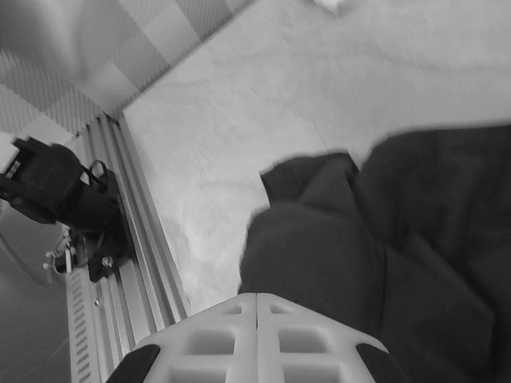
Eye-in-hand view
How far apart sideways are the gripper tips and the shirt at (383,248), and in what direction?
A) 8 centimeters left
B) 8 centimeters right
B

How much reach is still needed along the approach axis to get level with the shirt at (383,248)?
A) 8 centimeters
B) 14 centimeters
A

